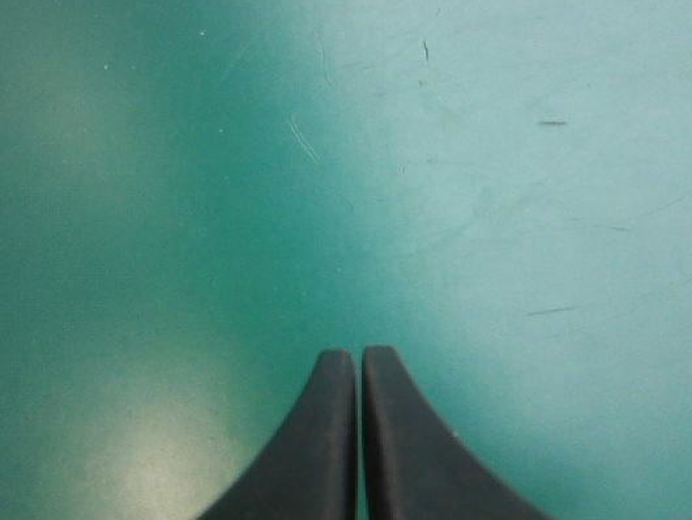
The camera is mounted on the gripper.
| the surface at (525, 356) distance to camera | 8 in |
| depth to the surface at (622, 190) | 8 in |
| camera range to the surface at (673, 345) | 8 in |
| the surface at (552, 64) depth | 9 in |
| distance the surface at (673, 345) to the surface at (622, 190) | 2 in |
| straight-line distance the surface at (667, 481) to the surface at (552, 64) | 5 in |
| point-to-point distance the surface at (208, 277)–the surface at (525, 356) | 4 in |
